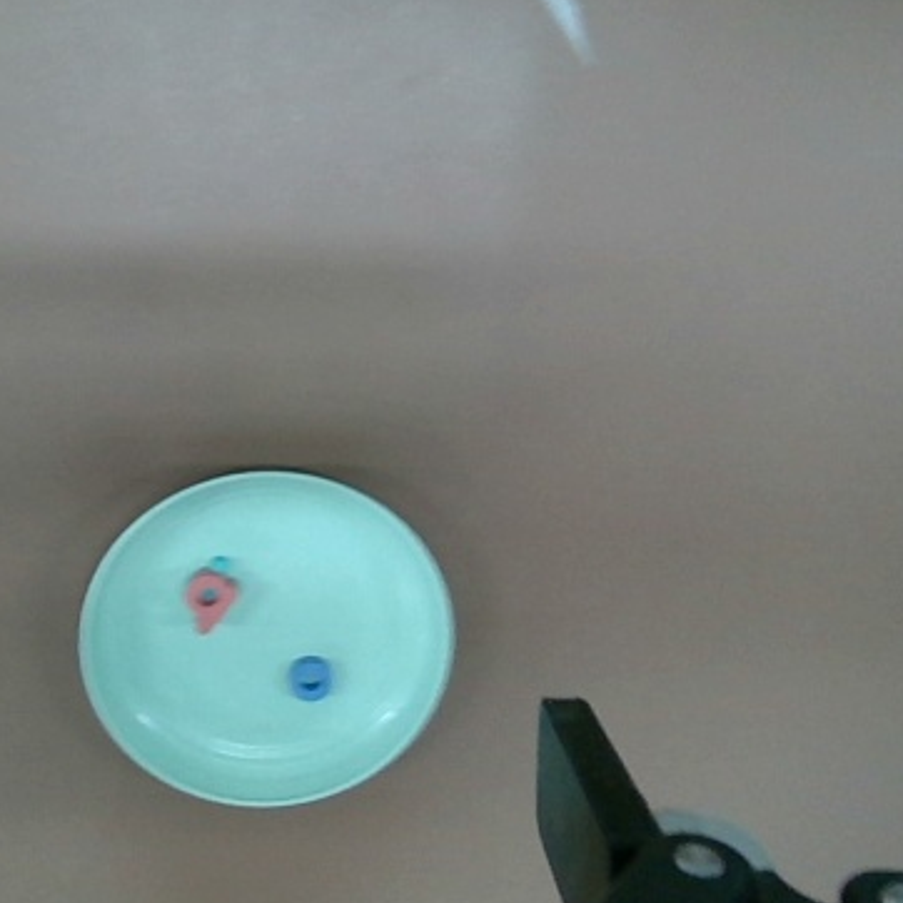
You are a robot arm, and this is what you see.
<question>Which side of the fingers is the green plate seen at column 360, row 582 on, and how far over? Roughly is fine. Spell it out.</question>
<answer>Three centimetres right.</answer>
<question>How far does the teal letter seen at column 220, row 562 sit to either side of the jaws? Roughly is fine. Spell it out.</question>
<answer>Four centimetres left.</answer>
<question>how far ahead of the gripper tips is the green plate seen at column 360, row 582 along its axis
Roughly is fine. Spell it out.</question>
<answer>Thirty-seven centimetres.</answer>
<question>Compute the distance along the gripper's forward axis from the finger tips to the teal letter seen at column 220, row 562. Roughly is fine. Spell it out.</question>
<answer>Thirty-six centimetres.</answer>
